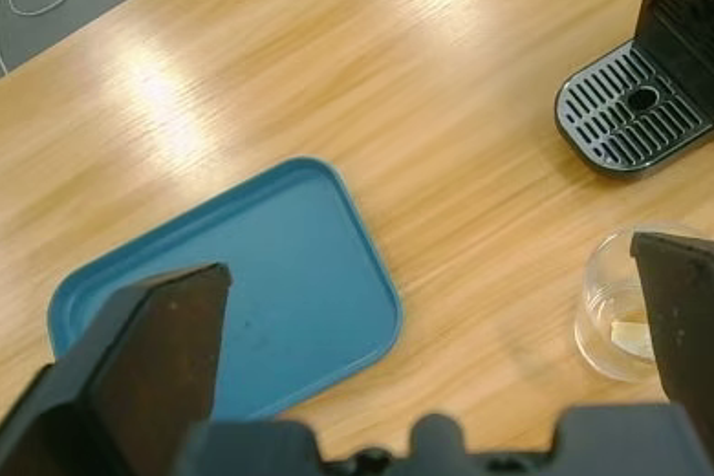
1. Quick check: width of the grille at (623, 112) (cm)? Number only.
7.4
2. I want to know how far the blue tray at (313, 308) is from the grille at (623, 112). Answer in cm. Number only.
24.3
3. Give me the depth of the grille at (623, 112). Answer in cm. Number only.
35.3
